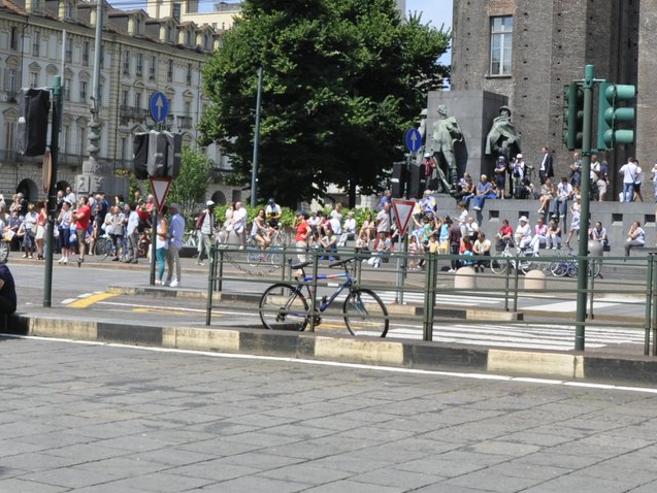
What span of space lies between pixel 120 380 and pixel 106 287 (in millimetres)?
14920

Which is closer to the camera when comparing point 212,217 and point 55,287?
point 55,287

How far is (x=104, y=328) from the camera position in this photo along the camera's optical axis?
16.8 m

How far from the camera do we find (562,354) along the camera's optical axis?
1434 centimetres

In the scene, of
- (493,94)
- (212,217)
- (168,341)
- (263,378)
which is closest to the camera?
(263,378)

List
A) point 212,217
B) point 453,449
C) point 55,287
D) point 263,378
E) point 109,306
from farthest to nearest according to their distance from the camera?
point 212,217 > point 55,287 > point 109,306 > point 263,378 > point 453,449

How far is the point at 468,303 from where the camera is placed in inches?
688

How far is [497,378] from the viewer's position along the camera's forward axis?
1425 cm

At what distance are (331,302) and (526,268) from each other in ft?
9.04

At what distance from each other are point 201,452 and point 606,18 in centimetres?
4516

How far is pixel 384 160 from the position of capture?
186 feet

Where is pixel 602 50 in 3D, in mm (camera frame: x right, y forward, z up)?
(10149, 51531, 7294)

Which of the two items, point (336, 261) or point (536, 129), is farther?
point (536, 129)

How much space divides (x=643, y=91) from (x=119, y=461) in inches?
1877

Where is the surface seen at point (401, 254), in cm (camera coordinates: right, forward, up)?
(91, 1743, -9)

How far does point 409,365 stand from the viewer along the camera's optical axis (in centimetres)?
1511

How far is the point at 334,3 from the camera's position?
56.3 meters

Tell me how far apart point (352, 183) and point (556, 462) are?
161 feet

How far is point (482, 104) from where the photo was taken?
4930cm

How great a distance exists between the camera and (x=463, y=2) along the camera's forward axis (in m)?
52.3

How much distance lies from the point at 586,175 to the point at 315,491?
319 inches

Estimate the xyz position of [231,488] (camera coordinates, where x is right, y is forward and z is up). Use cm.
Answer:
(-55, 785, -137)

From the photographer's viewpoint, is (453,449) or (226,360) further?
(226,360)
